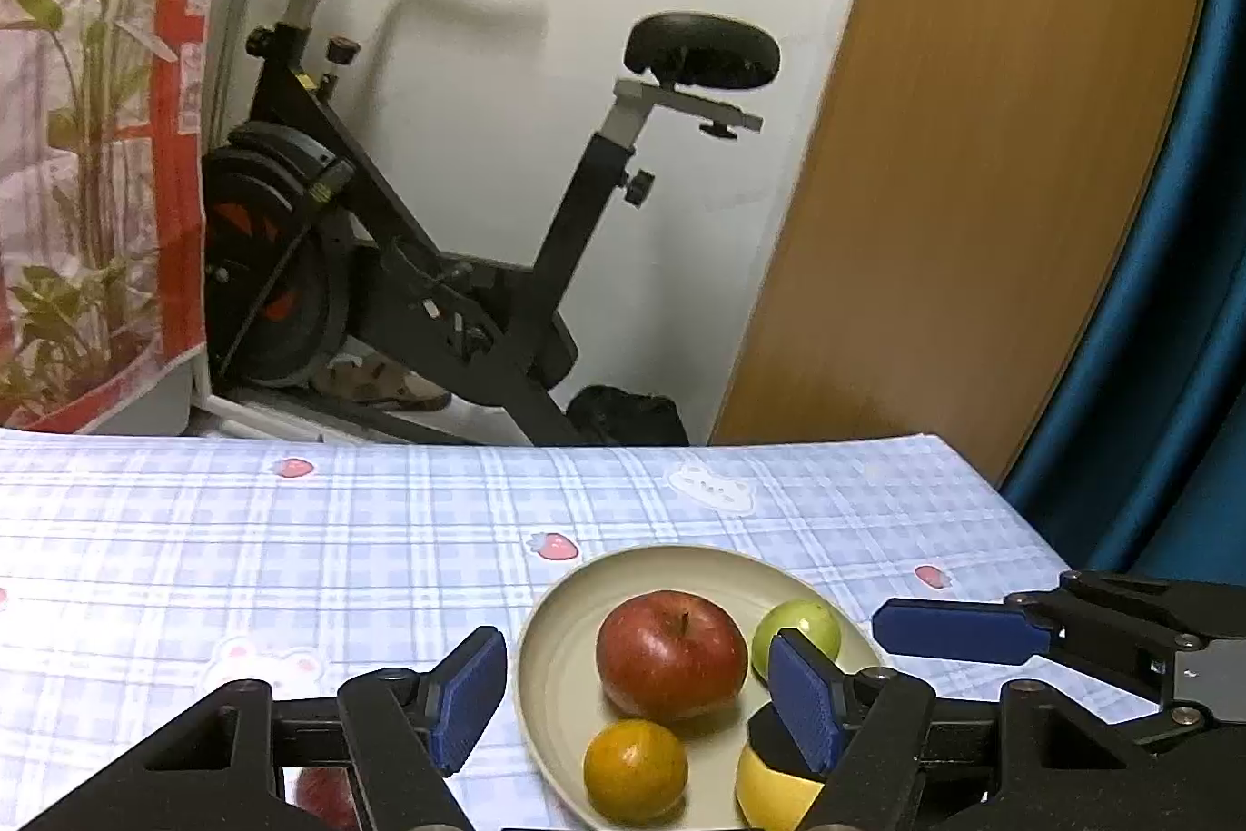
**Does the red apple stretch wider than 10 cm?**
No.

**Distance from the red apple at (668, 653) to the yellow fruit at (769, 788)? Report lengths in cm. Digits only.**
7.1

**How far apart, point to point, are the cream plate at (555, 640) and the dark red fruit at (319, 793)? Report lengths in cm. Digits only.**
15.3

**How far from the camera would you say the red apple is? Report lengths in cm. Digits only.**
27.9

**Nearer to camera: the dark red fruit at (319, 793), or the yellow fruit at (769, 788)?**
dark red fruit

